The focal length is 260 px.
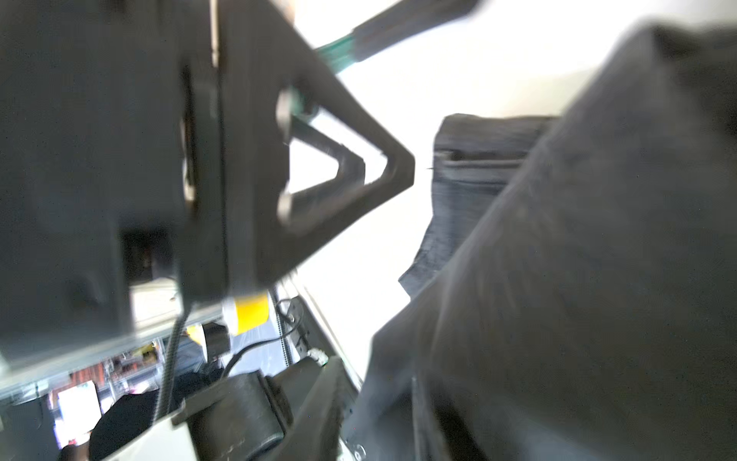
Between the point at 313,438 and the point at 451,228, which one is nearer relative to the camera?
the point at 313,438

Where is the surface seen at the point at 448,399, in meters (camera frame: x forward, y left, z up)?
(0.071, -0.020, -0.045)

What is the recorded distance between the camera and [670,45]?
0.335ft

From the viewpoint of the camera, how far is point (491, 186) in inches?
6.13

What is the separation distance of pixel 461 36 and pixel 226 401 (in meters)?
0.33

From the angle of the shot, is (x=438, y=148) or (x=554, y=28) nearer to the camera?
(x=554, y=28)

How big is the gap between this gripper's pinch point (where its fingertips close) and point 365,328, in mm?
170

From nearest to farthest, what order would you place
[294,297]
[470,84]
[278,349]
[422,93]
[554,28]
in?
[554,28] < [470,84] < [422,93] < [294,297] < [278,349]

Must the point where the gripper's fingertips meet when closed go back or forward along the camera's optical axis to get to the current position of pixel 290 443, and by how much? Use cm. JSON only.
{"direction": "back", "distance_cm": 3.7}

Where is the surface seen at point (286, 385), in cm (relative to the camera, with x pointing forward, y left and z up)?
(28.8, 9.8, -16.8)

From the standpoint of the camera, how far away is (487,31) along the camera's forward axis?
145mm

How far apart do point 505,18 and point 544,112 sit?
5.3cm

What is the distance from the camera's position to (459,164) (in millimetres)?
164

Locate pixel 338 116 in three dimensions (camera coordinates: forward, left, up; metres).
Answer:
(0.080, 0.011, 0.031)

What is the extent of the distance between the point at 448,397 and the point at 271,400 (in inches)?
9.77

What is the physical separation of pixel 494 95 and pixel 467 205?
62 millimetres

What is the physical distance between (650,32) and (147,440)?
1.208 ft

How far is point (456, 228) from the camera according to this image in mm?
176

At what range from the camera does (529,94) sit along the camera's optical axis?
0.447 feet

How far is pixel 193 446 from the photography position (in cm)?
19.6

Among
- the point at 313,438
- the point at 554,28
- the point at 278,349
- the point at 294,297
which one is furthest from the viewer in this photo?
the point at 278,349

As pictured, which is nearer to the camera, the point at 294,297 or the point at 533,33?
the point at 533,33

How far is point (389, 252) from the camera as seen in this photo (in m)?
0.22

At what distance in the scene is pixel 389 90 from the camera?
0.643 ft

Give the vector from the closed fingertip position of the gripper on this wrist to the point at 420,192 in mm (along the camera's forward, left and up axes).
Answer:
(97, -35, 73)

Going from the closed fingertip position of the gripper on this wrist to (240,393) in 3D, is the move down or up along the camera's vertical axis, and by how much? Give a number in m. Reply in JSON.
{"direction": "down", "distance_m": 0.099}

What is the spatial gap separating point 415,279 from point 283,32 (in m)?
0.18
